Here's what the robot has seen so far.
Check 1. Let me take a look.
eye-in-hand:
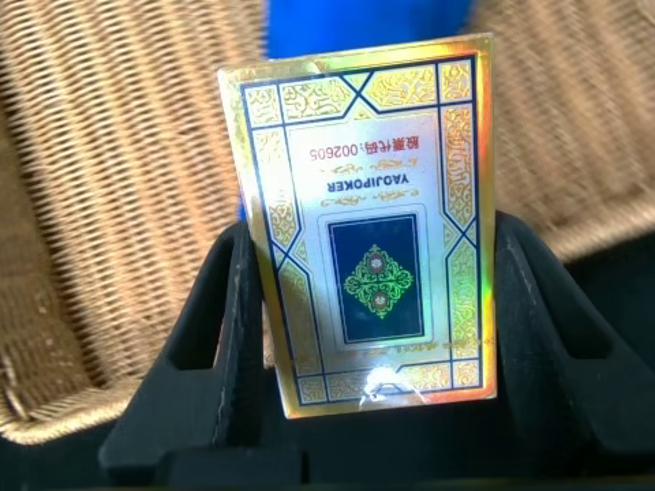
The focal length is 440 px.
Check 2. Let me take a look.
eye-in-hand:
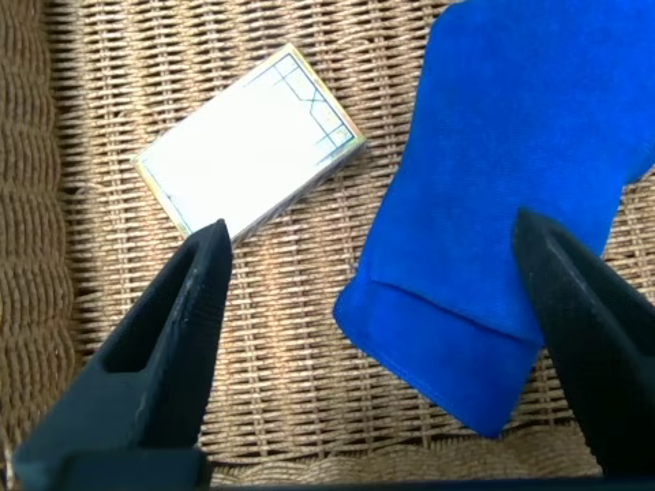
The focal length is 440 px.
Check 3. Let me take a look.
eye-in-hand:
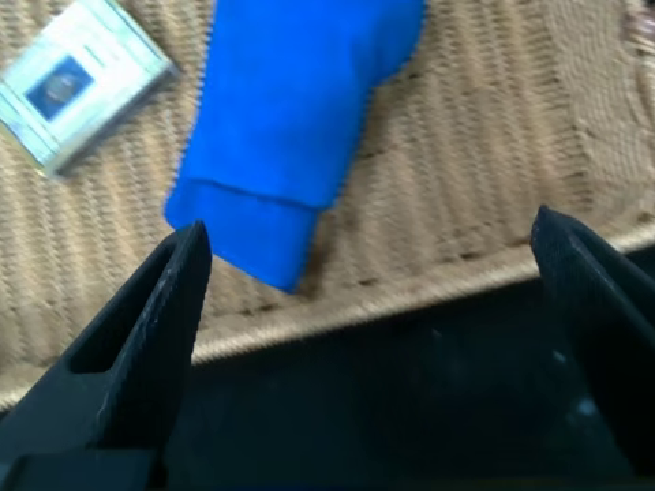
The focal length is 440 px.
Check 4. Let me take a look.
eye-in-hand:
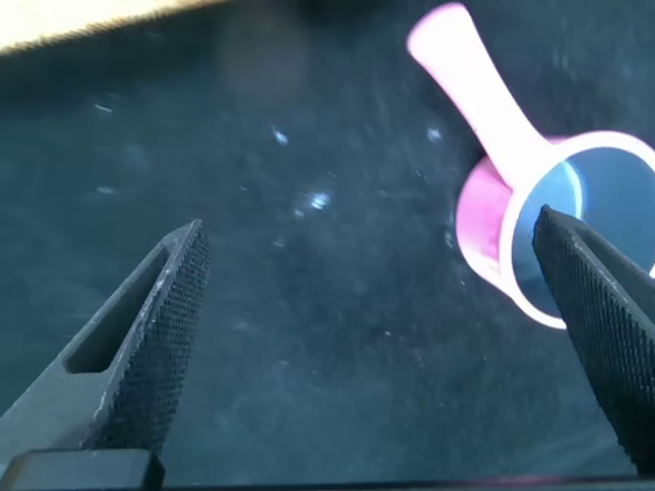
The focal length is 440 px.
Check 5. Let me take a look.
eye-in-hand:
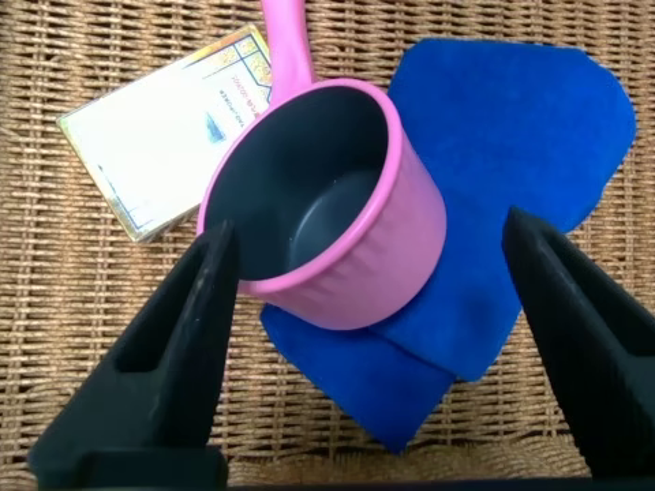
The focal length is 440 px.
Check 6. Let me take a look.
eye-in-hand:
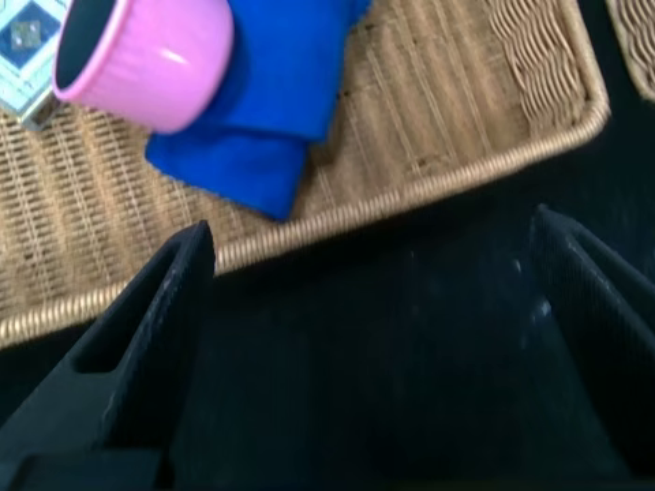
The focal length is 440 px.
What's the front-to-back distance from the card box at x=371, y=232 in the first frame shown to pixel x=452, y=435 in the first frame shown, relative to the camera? By about 141 millimetres.
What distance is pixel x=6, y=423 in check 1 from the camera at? 218 millimetres from the camera.
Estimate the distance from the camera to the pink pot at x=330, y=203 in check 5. I'd say 181 millimetres.
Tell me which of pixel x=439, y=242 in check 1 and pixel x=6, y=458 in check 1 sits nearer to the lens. Should be pixel x=439, y=242 in check 1.
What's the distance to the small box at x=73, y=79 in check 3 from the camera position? Close to 248 millimetres.
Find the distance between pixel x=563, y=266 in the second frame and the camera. Roughly 98 millimetres from the viewpoint.
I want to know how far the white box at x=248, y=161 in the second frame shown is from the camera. Maybe 212 millimetres.
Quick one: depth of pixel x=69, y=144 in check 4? I'd say 187 millimetres.
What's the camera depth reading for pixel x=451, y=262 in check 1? About 107 millimetres from the camera.
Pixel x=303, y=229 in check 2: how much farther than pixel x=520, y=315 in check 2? 55 millimetres.
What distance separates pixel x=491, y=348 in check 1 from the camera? Its depth is about 114 millimetres.
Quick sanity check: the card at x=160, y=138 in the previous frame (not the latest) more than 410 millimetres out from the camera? no
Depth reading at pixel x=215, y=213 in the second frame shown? I'd say 211 millimetres.
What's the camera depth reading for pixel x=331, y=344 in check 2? The camera is 221 millimetres from pixel x=331, y=344 in check 2.
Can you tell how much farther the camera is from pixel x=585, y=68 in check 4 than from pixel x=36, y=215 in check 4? Just about 30 millimetres.
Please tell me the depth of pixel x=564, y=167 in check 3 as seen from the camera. Around 259 millimetres.
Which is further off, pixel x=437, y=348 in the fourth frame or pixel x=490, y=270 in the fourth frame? Pixel x=437, y=348 in the fourth frame, by depth.
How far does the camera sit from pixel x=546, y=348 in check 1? Around 78 millimetres.
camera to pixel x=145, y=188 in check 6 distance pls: The depth is 265 millimetres.
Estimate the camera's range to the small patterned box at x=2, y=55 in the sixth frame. 244 millimetres or so.
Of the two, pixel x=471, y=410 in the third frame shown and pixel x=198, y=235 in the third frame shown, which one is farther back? The more distant is pixel x=471, y=410 in the third frame shown.
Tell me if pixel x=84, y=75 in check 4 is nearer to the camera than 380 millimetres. yes
